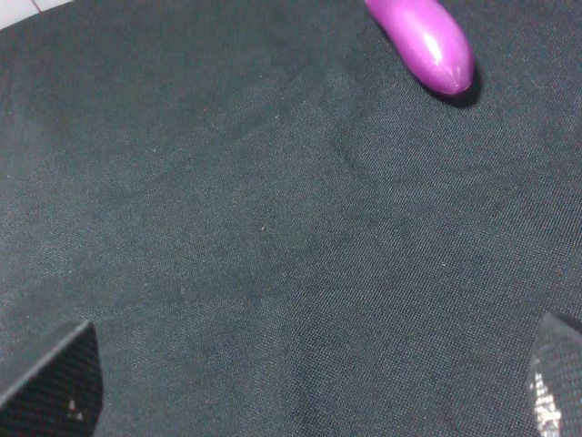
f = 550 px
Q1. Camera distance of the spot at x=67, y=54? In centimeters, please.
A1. 53.1

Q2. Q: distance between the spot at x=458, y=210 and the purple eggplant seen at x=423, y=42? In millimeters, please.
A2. 141

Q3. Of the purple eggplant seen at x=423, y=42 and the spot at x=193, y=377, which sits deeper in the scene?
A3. purple eggplant seen at x=423, y=42

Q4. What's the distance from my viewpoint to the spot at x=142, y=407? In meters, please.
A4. 0.348

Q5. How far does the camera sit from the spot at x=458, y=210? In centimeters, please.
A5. 39.5

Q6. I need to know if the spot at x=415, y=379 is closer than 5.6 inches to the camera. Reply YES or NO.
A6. NO

